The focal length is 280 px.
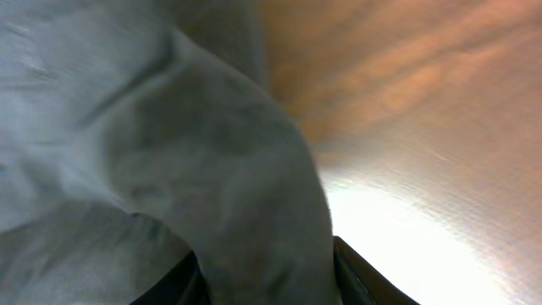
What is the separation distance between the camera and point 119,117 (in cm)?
14.5

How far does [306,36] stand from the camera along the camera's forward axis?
0.447 feet

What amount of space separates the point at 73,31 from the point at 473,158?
8.51 inches

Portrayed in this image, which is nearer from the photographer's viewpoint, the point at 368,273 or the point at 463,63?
the point at 368,273

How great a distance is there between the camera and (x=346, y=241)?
5.92 inches

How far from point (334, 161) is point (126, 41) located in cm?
12.4

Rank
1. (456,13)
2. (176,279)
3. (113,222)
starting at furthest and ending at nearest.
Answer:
(113,222)
(456,13)
(176,279)

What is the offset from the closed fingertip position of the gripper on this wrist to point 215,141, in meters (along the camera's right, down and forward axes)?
(-0.027, -0.039, 0.041)

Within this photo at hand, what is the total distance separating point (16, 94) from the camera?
151 millimetres

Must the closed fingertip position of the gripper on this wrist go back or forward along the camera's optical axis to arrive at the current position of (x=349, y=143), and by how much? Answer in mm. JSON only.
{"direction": "forward", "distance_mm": 47}

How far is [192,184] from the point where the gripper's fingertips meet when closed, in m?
0.057

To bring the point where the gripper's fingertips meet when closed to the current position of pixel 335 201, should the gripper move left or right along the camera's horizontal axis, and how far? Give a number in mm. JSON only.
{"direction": "right", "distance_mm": 35}

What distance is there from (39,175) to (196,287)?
14.3 centimetres

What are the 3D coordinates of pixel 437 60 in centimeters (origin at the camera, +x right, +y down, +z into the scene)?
(8.0, -4.5, 13.2)

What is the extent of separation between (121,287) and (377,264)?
0.483 feet

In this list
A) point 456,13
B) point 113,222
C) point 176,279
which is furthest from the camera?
point 113,222

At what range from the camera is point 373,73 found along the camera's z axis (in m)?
0.136

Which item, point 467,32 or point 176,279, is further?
point 467,32

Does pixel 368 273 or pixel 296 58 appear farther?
pixel 296 58

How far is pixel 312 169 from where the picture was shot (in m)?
0.140

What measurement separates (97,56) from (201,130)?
0.226 ft

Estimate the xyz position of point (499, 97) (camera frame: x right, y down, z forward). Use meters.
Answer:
(0.109, -0.027, 0.132)

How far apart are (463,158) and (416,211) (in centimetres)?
3.5

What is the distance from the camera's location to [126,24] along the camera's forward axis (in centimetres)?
13.9

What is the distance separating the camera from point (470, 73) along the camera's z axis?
0.131 meters

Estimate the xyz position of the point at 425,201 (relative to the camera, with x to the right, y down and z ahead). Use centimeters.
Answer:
(8.0, 2.5, 14.3)

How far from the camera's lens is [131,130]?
5.69 inches
